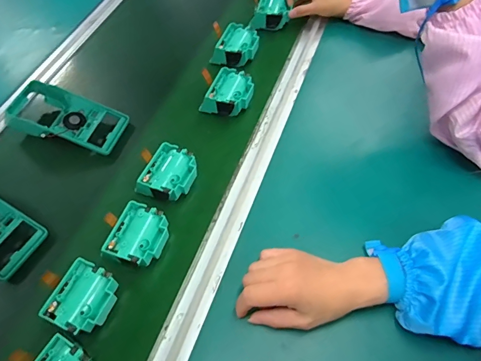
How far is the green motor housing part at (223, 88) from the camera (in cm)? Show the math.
Endpoints: (242, 70), (221, 115)
Physical span ≈ 8.2 cm
Apparent span = √((242 - 221)² + (115 - 70)²) = 50 px
Focal length ≈ 360 px
Depth = focal length · physical span / apparent span = 360 · 8.2 / 50 = 59.0 cm
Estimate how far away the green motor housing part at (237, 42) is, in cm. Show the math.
Endpoints: (242, 24), (226, 66)
Physical span ≈ 8.3 cm
Apparent span = √((242 - 226)² + (66 - 24)²) = 45 px
Depth = focal length · physical span / apparent span = 360 · 8.3 / 45 = 66.4 cm
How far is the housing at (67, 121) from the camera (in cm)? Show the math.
Endpoints: (14, 99), (118, 140)
Physical span ≈ 18.1 cm
Apparent span = √((118 - 14)² + (140 - 99)²) = 112 px
Depth = focal length · physical span / apparent span = 360 · 18.1 / 112 = 58.2 cm
